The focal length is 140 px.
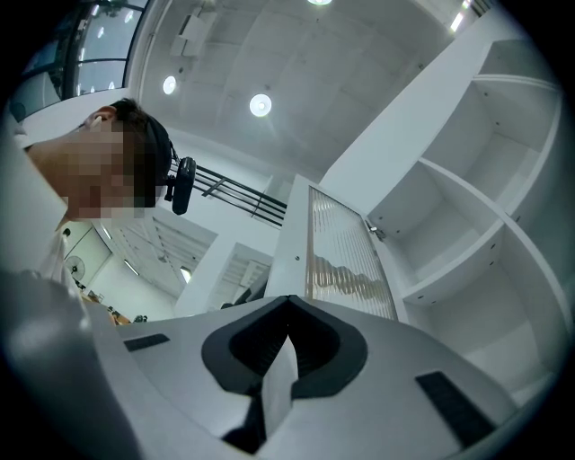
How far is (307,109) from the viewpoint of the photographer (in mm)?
3172

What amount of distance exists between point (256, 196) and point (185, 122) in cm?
401.2

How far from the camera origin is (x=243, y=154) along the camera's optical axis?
123.14 inches

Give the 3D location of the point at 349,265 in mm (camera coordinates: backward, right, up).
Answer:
(-247, 119, -69)

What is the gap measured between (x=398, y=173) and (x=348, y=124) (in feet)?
13.46

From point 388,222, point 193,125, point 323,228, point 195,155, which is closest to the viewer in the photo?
point 323,228

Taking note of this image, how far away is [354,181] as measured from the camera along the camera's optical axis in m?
1.16

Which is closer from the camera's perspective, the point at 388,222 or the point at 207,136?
the point at 388,222

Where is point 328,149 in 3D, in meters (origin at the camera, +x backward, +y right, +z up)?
(-3.927, 1.304, 2.612)

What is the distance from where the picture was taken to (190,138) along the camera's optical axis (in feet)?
9.29

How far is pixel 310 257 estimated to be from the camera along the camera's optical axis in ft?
0.71

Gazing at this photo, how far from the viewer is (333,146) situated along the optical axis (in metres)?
3.86

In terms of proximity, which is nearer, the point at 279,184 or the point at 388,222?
the point at 388,222

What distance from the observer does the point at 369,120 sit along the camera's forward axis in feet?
10.24

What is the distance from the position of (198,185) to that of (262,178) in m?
1.85

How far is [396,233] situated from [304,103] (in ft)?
14.75

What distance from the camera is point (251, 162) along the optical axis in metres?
3.26

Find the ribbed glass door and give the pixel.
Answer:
(346, 261)
